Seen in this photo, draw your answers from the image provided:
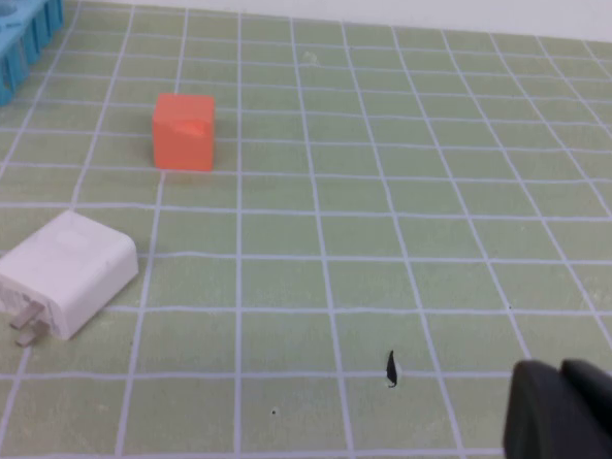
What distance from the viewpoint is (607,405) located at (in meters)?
0.09

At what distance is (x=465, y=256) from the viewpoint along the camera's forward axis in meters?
0.38

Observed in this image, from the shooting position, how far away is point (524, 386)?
10.6cm

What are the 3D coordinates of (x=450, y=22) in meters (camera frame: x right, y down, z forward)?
(0.144, -0.208, 0.629)

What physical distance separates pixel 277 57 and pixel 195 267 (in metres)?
0.27

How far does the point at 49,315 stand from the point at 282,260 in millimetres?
127

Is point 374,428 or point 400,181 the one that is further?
point 400,181

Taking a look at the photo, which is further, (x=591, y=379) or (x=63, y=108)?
(x=63, y=108)

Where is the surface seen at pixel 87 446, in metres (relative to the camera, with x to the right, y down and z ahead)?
(-0.090, 0.089, 0.257)

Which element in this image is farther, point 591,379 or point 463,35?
point 463,35

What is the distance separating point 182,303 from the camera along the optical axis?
0.32m

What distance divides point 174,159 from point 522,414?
0.33 meters

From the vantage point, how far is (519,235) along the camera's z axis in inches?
15.70

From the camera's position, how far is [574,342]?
13.17 inches

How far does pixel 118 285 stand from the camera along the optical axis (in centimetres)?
31.4

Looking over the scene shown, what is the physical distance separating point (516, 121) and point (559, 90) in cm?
8.2

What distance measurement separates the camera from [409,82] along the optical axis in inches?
21.33

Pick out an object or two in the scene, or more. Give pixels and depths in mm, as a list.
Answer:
- white charger plug (63,272): 290 mm
- orange cube (184,131): 388 mm
